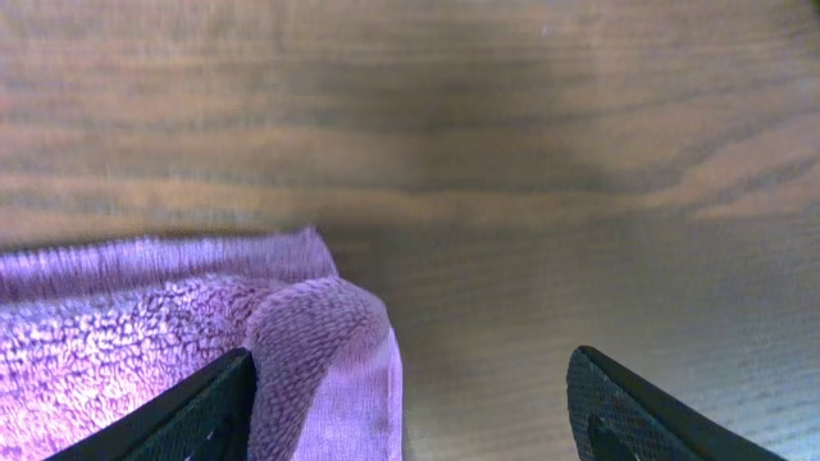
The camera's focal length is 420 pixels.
1. is the gripper right of the violet-purple microfibre cloth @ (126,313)
[1] Yes [2] No
1
2. How far must the jaws travel forward to reach the level of the violet-purple microfibre cloth?
[1] 2.2 centimetres [2] 7.4 centimetres [3] 13.6 centimetres [4] 4.0 centimetres
4
